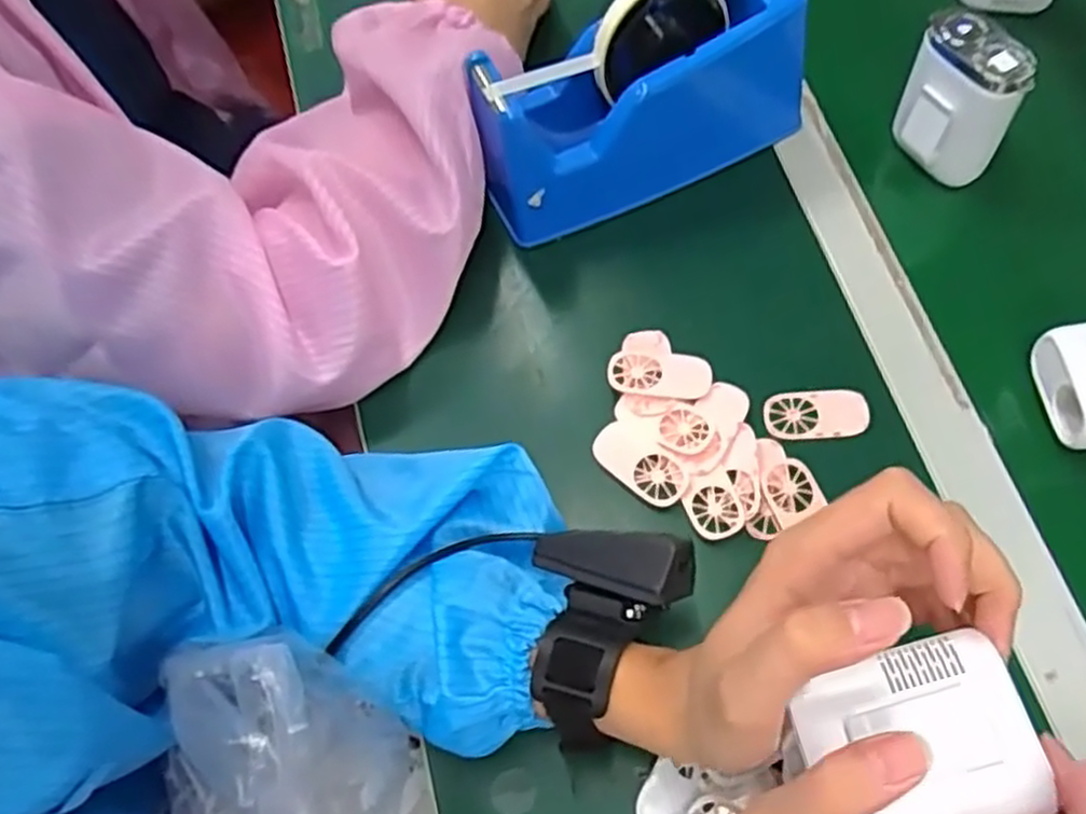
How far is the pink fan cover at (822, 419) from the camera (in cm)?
45.3
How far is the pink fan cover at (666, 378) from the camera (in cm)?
45.7
